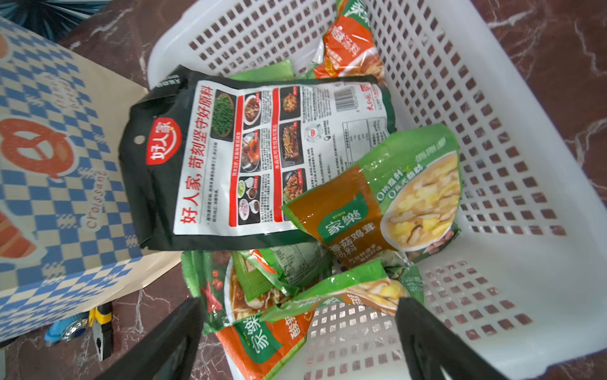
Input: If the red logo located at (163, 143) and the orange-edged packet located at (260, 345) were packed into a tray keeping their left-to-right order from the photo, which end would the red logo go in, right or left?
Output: Left.
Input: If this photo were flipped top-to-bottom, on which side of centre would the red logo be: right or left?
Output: Left.
